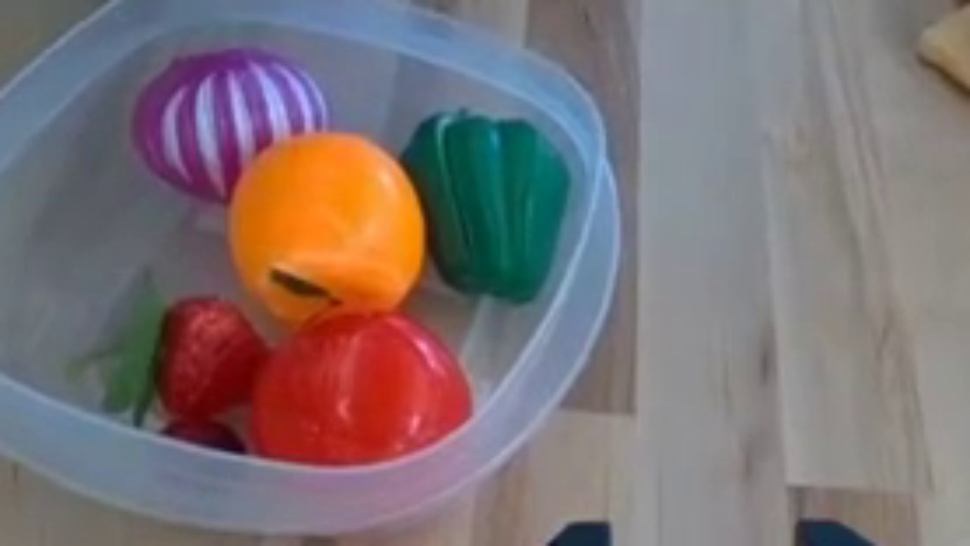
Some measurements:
If a tracker's offset is estimated x minus true x (rightward positive), and it put the estimate on the strawberry at x=211, y=341 when the truth was the red tomato at x=358, y=390, is the offset negative or positive? Return JSON.
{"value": "negative"}
Camera's view: is rightward or leftward the way to push the green pepper at x=492, y=176 so it ends up touching the strawberry at x=211, y=341? Return JSON.
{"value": "leftward"}
